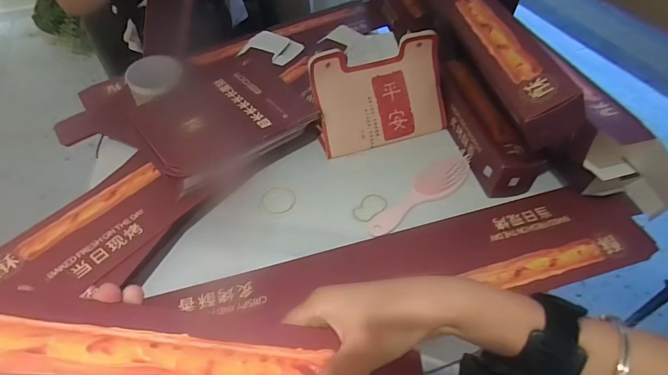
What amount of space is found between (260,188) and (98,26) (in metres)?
0.787

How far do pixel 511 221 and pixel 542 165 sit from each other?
0.083 meters

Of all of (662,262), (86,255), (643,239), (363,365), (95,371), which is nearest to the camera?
(95,371)

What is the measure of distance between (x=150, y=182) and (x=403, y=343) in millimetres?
395

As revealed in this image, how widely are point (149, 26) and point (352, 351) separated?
0.776 m

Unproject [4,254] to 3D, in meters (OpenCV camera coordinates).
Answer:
(-0.350, 0.072, 0.429)

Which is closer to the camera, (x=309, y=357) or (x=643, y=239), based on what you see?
(x=309, y=357)

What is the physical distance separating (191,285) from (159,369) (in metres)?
0.238

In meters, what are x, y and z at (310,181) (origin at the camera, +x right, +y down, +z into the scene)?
(-0.033, -0.008, 0.560)

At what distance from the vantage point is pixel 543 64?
44.6 centimetres

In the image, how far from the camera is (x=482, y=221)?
19.91 inches

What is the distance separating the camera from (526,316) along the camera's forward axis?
0.247m

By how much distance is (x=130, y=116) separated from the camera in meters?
0.616

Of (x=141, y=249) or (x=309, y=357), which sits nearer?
(x=309, y=357)

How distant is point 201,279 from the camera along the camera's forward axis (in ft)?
1.491

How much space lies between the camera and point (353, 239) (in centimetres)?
49.5

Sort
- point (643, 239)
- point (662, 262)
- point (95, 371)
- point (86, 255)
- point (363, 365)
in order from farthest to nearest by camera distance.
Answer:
point (662, 262) > point (643, 239) > point (86, 255) > point (363, 365) > point (95, 371)

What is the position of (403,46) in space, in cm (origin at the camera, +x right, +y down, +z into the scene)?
(10.1, -20.6, 59.1)

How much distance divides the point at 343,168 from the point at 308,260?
0.525ft

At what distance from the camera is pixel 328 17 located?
2.885 feet

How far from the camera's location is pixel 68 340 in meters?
0.202

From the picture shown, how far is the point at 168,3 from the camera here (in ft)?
2.580

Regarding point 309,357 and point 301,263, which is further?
point 301,263
